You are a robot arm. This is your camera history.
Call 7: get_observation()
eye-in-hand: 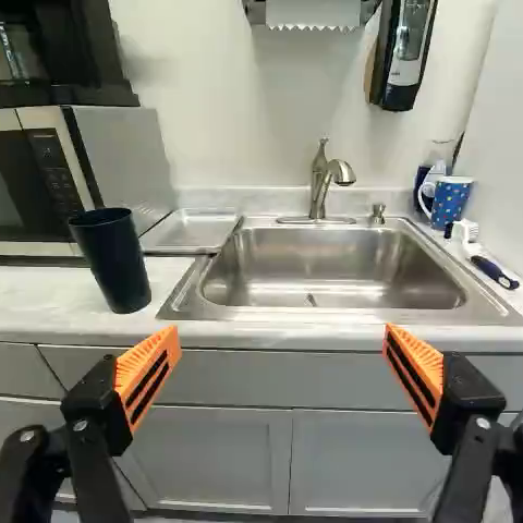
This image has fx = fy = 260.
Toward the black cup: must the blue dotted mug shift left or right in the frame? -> left
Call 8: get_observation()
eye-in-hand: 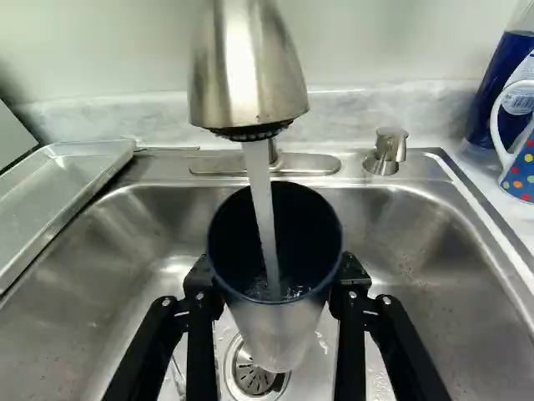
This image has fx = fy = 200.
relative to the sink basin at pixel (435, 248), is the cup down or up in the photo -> down
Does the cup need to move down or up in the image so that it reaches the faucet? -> up
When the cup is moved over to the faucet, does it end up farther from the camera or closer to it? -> farther
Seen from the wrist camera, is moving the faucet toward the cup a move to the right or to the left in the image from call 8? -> left
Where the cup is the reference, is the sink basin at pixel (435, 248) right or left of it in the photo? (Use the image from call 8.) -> right
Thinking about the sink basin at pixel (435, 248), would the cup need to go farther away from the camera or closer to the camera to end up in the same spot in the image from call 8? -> farther
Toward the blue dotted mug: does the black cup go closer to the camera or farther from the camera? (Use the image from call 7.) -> farther
